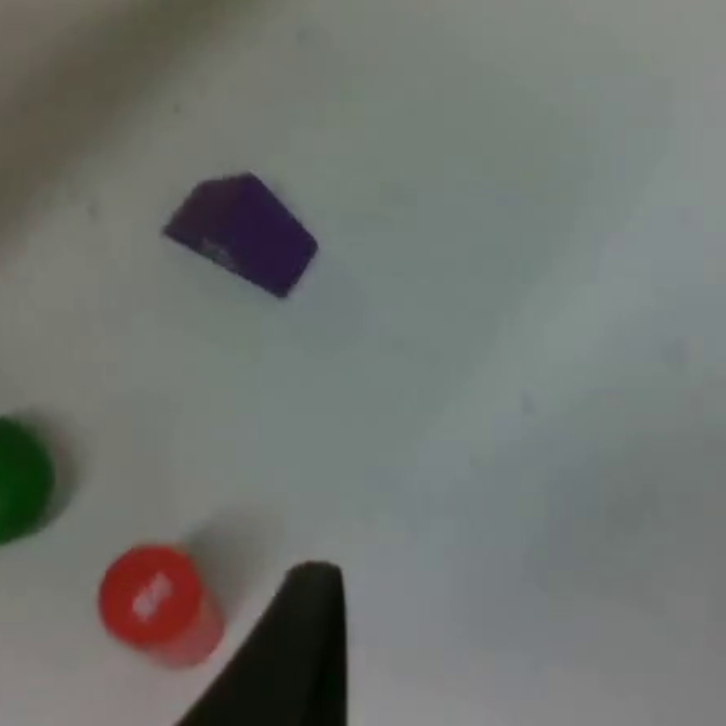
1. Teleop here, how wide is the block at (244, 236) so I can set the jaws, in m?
0.035 metres
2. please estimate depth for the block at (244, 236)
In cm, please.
37.7 centimetres
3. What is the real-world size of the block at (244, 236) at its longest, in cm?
5.6 centimetres
